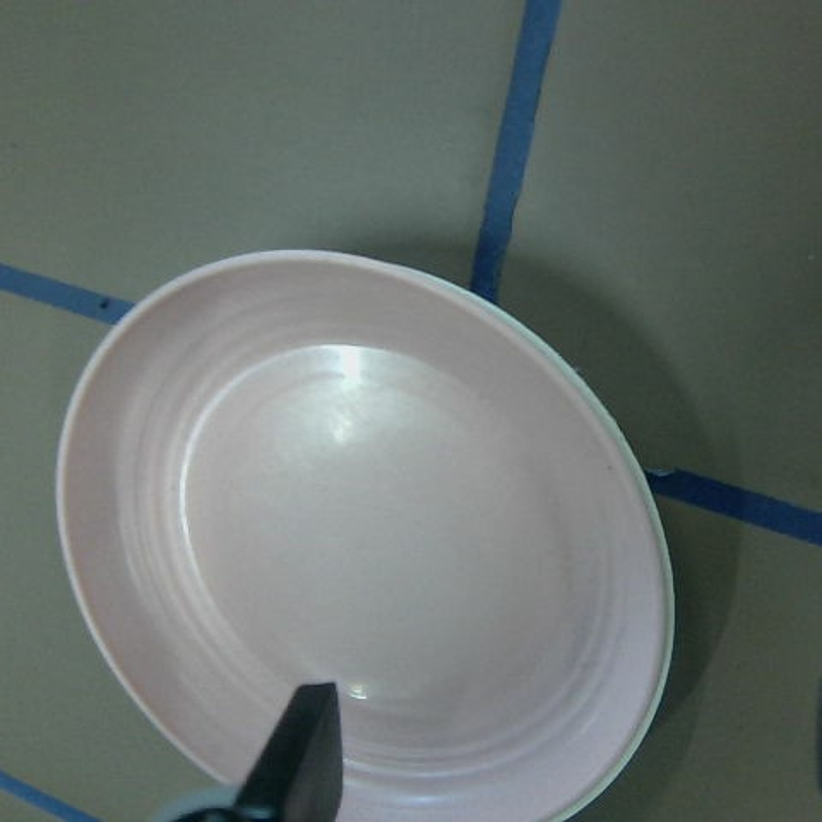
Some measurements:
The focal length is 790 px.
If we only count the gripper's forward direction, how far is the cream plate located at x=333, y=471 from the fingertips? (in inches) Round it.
4 inches

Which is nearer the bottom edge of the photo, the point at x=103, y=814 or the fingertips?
the point at x=103, y=814

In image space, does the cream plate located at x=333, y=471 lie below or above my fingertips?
above

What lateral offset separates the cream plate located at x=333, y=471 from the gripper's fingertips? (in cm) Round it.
7 centimetres left

